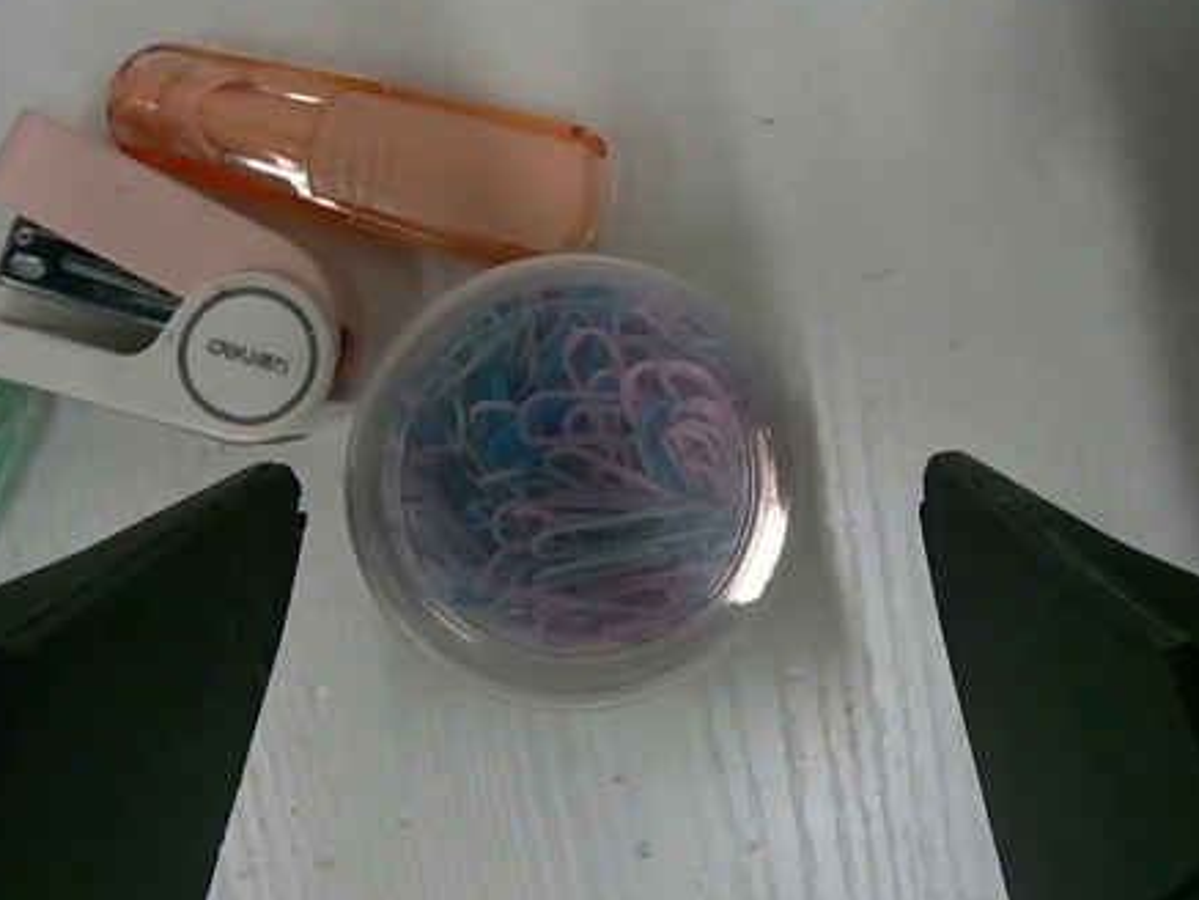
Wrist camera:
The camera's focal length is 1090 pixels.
Measured along its longest side, the orange highlighter at x=432, y=171 is about 8 centimeters.
Looking through the camera, the orange highlighter at x=432, y=171 is about 18 centimeters away.
In camera coordinates, the pink stapler at x=248, y=355 has a depth of 16 centimeters.
